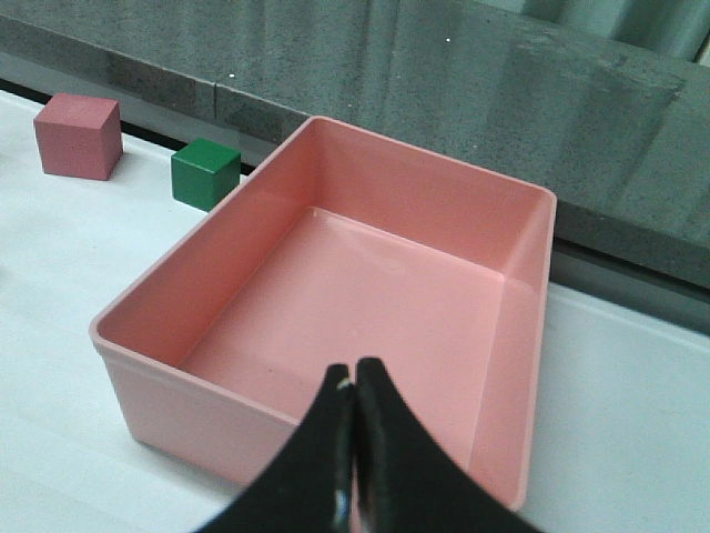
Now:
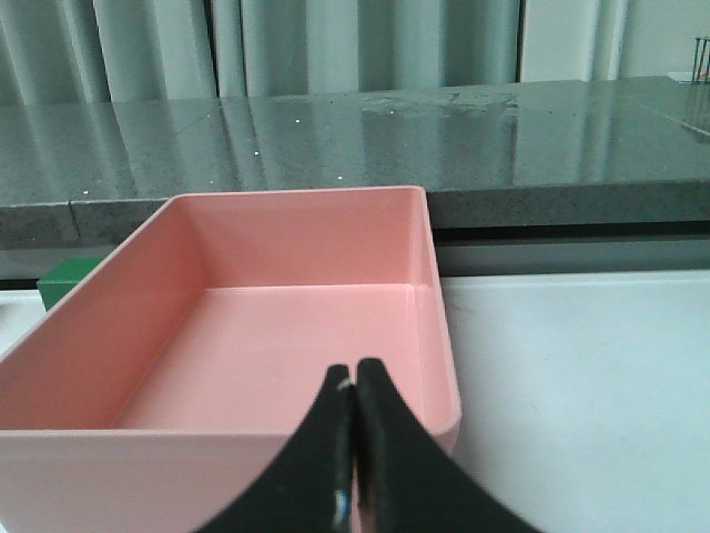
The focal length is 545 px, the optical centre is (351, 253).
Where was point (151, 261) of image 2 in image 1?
[278, 182]
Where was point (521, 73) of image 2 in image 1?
[706, 51]
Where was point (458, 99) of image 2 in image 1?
[624, 66]
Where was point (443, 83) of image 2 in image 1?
[615, 34]
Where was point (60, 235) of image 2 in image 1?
[199, 110]
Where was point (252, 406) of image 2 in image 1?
[329, 353]
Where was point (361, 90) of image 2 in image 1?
[524, 13]
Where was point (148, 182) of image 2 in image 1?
[290, 83]
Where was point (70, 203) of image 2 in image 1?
[216, 85]
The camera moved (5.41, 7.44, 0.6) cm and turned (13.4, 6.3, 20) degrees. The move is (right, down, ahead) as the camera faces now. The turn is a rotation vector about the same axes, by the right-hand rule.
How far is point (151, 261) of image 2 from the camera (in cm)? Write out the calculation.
Match in image 1: (278, 182)
Lens distortion: small
Without the rotation = (278, 182) rotated by (-13.4, -6.3, -20) degrees = (218, 348)
Disparity in y = 348 - 261 = 87 px
Pixels from centre = 348 - 253 = 95 px
Depth = (focal length * move down - pixels from centre * move ahead) / disparity = (545 * 7.44 - 95 * 0.6) / 87 = (4054.8 - 57) / 87 = 3997.8 / 87 = 46.0 cm
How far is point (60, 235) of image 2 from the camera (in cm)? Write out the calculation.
Match in image 1: (199, 110)
Lens distortion: small
Without the rotation = (199, 110) rotated by (-13.4, -6.3, -20) degrees = (118, 307)
Disparity in y = 307 - 235 = 72 px
Pixels from centre = 307 - 253 = 54 px
Depth = (focal length * move down - pixels from centre * move ahead) / disparity = (545 * 7.44 - 54 * 0.6) / 72 = (4054.8 - 32.4) / 72 = 4022.4 / 72 = 55.9 cm
